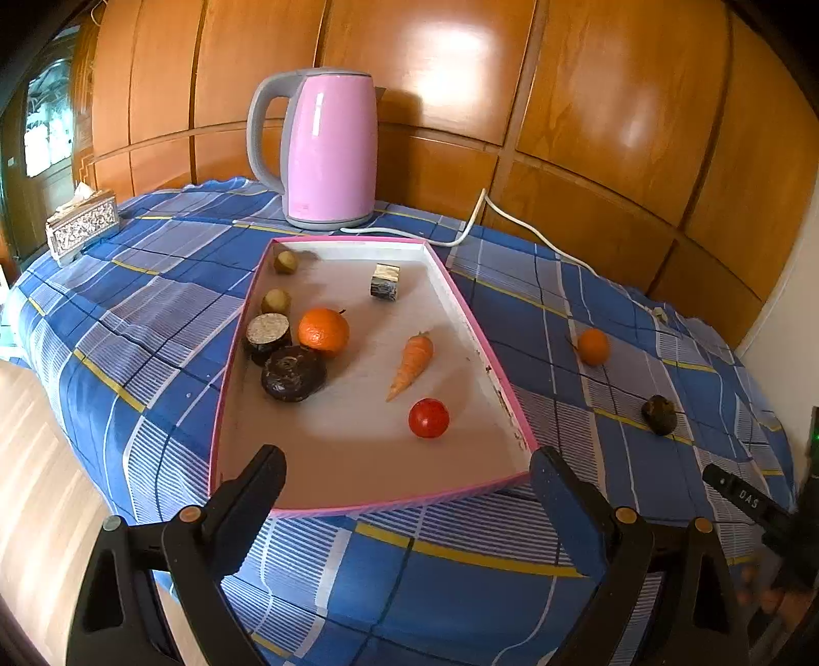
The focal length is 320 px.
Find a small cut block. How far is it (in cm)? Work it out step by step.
Pixel: (384, 282)
Edge pixels: (381, 299), (387, 264)
Size in the image = √((387 − 381)² + (299 − 264)²) = 36 px
True size ≈ 3.4 cm
Depth = focal length × true size ÷ size in the image = 320 × 3.4 ÷ 36 = 30.2 cm
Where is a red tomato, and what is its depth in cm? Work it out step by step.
Pixel: (428, 418)
Edge pixels: (408, 418), (449, 418)
Size in the image = 449 − 408 = 41 px
True size ≈ 2.6 cm
Depth = focal length × true size ÷ size in the image = 320 × 2.6 ÷ 41 = 20.3 cm
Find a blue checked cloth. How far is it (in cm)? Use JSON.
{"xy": [538, 573], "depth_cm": 14.4}
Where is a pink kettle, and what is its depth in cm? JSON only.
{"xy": [330, 153], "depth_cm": 34.3}
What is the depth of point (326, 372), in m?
0.228
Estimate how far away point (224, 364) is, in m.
0.216
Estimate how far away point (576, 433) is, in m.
0.230
